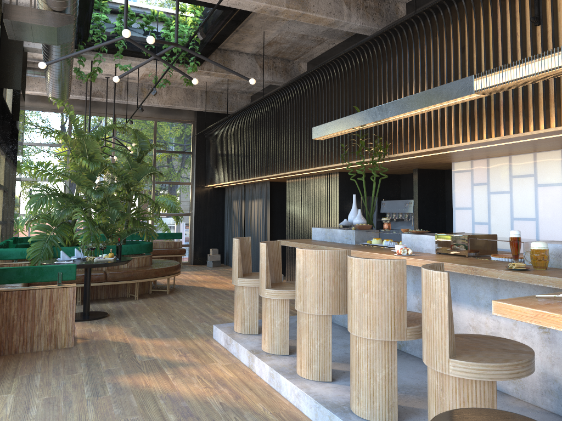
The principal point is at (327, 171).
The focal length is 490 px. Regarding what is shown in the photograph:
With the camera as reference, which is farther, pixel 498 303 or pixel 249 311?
pixel 249 311

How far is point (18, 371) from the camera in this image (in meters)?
4.28

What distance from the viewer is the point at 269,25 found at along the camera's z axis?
800 centimetres

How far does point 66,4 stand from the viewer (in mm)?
5013

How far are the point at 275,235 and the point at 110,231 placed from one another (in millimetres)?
3323

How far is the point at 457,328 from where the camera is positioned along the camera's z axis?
3807mm

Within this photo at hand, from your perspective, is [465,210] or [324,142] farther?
[324,142]

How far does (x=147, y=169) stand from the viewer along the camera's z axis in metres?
8.71

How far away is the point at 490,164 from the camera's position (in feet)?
18.7

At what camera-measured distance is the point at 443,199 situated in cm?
733

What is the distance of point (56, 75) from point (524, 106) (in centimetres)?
691

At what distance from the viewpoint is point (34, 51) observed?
7.88 meters

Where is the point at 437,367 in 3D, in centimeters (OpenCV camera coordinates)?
(53, 95, 235)

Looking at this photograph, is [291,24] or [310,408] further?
[291,24]

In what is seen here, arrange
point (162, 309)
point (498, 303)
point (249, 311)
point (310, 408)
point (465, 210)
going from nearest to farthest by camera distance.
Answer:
point (498, 303) → point (310, 408) → point (249, 311) → point (465, 210) → point (162, 309)

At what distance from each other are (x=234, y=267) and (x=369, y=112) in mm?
2146

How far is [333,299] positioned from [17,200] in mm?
6553

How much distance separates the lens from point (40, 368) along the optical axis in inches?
172

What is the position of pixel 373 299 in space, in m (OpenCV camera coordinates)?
(0.28, 0.77, 2.95)

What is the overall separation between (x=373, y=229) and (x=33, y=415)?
138 inches

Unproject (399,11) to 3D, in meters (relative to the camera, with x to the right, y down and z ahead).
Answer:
(1.05, -2.33, 7.08)

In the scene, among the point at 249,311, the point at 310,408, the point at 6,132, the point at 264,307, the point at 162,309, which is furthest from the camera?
the point at 6,132

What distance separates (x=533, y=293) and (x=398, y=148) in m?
2.62
